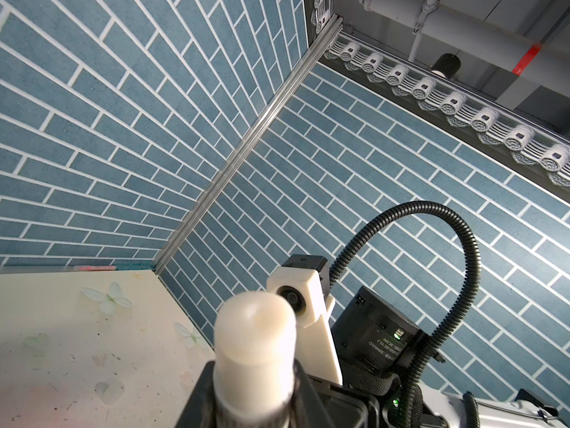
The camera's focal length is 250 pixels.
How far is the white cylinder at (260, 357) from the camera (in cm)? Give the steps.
True size ≈ 2.1 cm
Endpoints: (216, 356), (294, 358)
Size in the image = √((294 − 216)² + (358 − 356)²) = 78 px
Distance from the camera = focal length × true size ÷ size in the image = 250 × 2.1 ÷ 78 = 6.7 cm
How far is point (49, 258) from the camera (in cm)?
55.9
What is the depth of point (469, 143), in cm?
61.9
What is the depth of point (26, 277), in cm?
48.7
